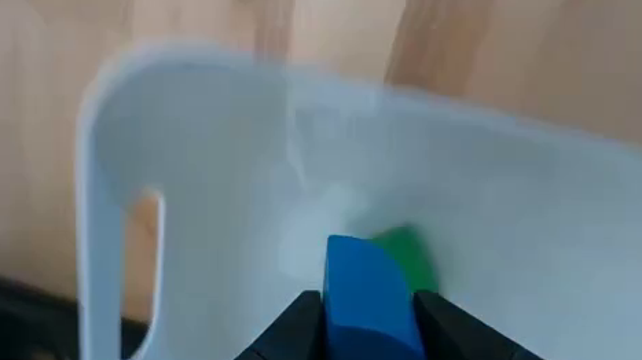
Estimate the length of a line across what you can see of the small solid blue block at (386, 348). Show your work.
Physical size: about 1.7 cm
Opposite edges: (327, 346), (422, 350)
Size in the image = sqrt((422 - 327)^2 + (350 - 346)^2) = 95 px
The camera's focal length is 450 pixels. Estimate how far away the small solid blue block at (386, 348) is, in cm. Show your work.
Depth = focal length * physical size / size in the image = 450 * 1.7 / 95 = 8.1 cm
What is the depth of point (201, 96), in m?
0.17
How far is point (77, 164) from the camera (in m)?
0.19
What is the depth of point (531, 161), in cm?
15.3
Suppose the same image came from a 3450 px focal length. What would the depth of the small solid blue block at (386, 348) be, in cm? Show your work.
Depth = focal length * physical size / size in the image = 3450 * 1.7 / 95 = 61.7 cm
